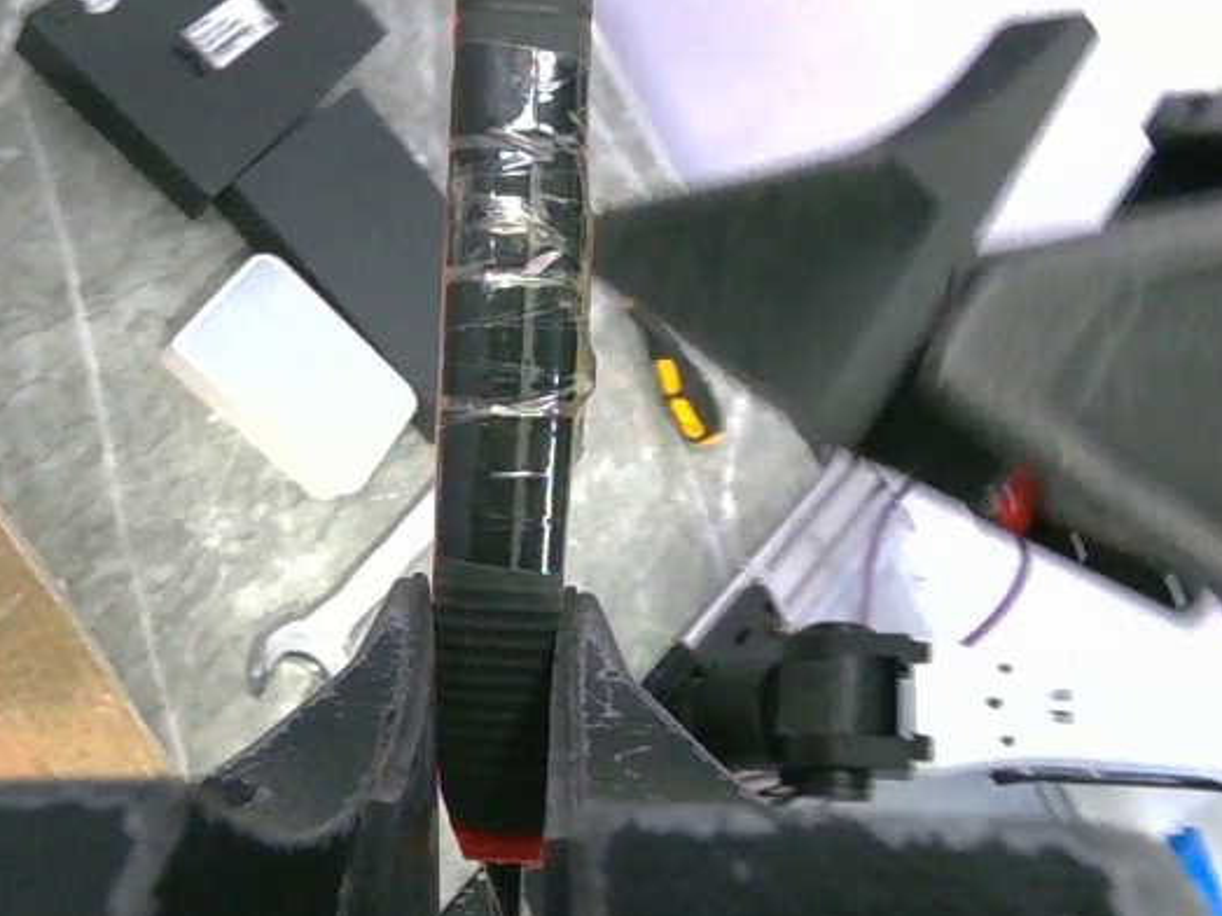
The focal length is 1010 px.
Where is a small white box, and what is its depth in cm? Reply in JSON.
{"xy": [265, 354], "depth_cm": 45.2}
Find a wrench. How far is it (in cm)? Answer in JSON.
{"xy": [314, 639], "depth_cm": 45.8}
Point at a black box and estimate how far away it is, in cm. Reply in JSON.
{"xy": [211, 31], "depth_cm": 46.5}
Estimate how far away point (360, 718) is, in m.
0.09
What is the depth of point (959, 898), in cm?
3.2
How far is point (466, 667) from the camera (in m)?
0.11
